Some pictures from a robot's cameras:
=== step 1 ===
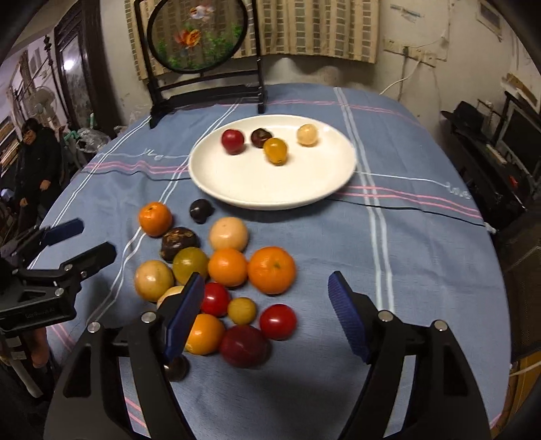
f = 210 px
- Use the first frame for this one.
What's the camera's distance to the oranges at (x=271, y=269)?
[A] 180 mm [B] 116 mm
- A
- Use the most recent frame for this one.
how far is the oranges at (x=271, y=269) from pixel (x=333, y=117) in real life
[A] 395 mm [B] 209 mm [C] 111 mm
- A
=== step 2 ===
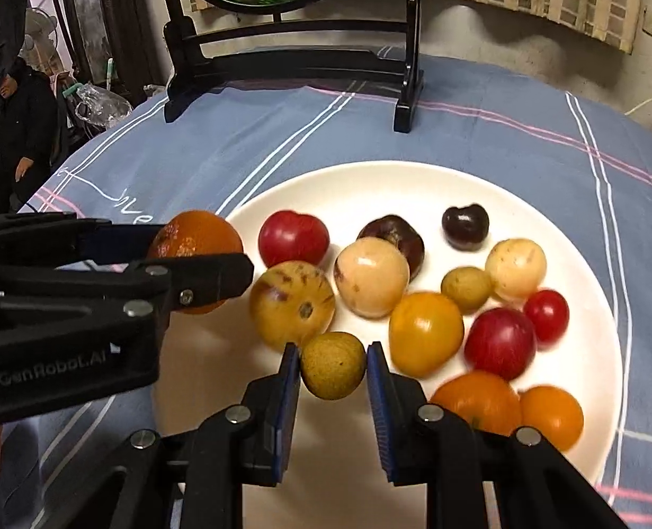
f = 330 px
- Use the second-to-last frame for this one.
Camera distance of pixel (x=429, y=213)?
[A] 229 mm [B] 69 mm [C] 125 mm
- A
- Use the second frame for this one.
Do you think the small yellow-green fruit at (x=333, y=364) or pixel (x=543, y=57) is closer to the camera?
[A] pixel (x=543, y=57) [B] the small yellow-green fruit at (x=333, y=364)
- B
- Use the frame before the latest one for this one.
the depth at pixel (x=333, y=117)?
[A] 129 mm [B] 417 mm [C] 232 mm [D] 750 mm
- B
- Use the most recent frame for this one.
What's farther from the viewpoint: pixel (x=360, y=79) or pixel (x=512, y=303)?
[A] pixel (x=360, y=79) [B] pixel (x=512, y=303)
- A
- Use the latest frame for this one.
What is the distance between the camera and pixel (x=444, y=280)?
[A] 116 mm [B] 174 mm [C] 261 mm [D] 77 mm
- B
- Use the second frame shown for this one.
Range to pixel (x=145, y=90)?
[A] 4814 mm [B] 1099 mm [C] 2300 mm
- B
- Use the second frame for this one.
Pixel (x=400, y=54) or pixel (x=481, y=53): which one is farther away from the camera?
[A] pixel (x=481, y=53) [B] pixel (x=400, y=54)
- A
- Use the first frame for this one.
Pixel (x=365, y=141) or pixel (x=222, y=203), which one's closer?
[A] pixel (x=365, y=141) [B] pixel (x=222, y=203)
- B
